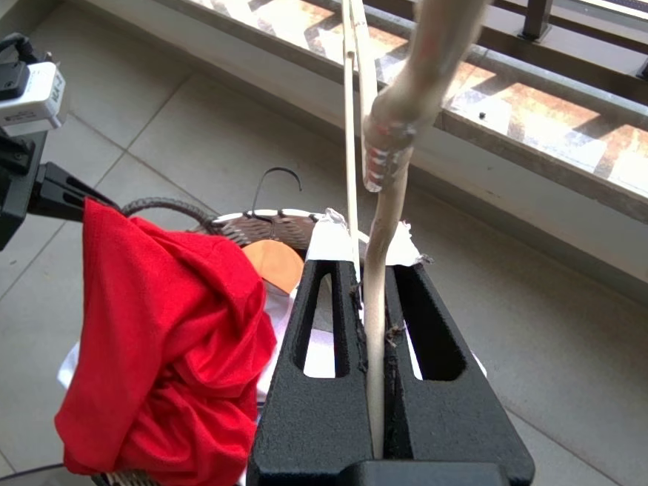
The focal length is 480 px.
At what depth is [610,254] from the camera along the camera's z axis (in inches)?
25.98

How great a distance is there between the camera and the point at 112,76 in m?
1.212

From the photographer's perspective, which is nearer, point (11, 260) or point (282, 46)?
point (282, 46)

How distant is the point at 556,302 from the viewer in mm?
755

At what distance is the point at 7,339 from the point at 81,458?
0.748m

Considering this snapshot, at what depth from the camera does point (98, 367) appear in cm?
41.0

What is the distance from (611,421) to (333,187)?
0.580 m

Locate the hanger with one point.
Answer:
(376, 293)

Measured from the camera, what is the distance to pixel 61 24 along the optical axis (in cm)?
134.4

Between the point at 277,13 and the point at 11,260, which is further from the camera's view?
the point at 11,260

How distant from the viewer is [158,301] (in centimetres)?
40.4

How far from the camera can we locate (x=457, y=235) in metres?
0.842

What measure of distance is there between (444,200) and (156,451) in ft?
2.078

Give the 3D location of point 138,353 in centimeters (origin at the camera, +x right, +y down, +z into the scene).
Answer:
(-15.6, 9.3, 40.3)

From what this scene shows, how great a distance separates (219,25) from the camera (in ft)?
2.622

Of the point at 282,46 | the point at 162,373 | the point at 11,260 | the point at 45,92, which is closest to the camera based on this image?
the point at 45,92

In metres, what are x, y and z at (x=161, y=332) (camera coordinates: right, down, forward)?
(-0.135, 0.074, 0.399)

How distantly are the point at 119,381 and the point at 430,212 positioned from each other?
0.617 meters
